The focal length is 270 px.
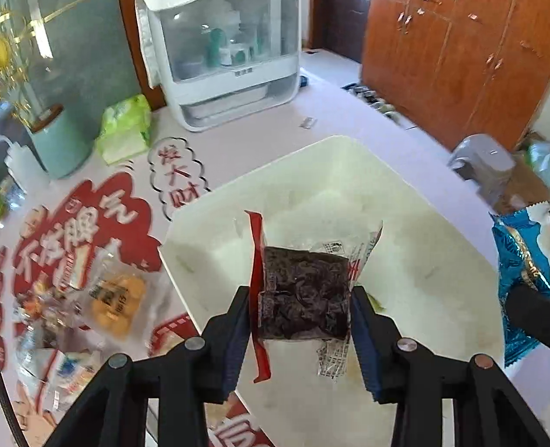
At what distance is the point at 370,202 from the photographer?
32.0 cm

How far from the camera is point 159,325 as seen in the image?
0.872ft

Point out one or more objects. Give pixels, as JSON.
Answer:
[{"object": "white bin", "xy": [441, 211]}]

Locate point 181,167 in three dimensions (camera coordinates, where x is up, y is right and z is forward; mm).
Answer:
(90, -154, 410)

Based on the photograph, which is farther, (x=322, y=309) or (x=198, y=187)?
(x=198, y=187)

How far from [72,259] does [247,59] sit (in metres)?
0.417

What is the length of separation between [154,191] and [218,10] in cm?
30.5

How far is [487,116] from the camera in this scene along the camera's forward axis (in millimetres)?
1116

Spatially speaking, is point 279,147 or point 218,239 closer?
point 218,239

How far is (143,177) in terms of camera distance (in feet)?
1.323

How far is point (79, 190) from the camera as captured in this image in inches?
15.83

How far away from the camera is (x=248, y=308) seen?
0.101 metres

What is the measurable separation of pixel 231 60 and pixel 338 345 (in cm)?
43.6

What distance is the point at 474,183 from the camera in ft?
3.969

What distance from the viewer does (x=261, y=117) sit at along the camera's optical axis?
48.3cm

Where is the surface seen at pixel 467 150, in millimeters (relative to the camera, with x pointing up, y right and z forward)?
(342, 875, 952)

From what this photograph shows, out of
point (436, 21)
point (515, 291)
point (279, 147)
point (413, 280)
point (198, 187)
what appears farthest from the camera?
point (436, 21)

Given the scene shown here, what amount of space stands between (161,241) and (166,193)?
3.39 inches
